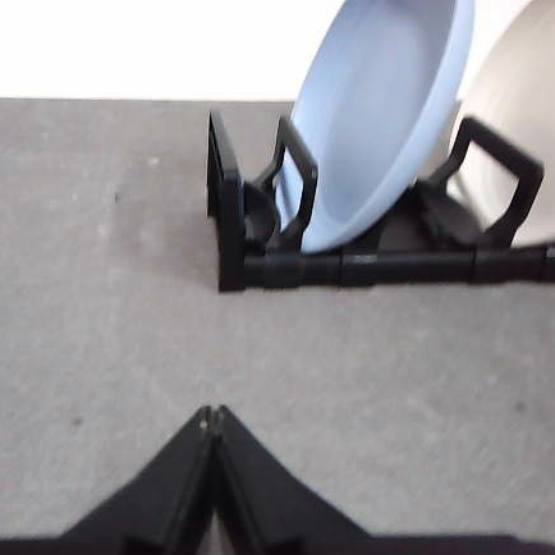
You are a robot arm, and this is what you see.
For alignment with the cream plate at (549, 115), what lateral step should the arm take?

I'd say 23.6 centimeters to the right.

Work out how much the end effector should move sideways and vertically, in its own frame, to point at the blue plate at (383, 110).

The gripper should go 10.5 centimeters to the right and 5.9 centimeters up.

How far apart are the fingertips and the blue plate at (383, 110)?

About 30.4 centimeters.

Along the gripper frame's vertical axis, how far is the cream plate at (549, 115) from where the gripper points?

About 5.4 centimeters up.

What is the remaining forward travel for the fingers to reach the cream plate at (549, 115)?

About 32.9 centimeters along the axis.

